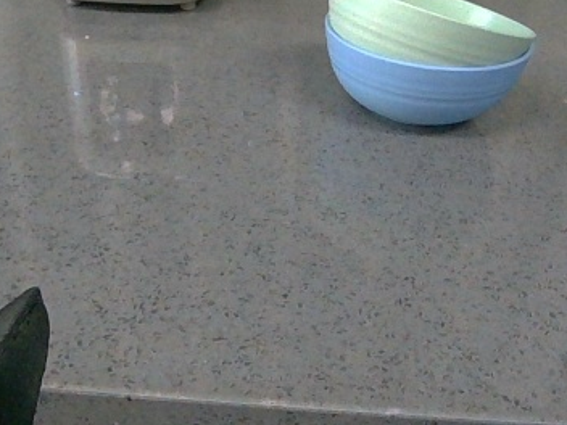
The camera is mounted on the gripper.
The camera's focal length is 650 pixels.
The lateral correction needed for the blue bowl at column 408, row 92 is to the right.
Distance from the claw tips to the green bowl at column 390, row 16 is estimated at thirty centimetres.
Along where the gripper points, the separation between its tips and the blue bowl at column 408, row 92 is twenty-eight centimetres.
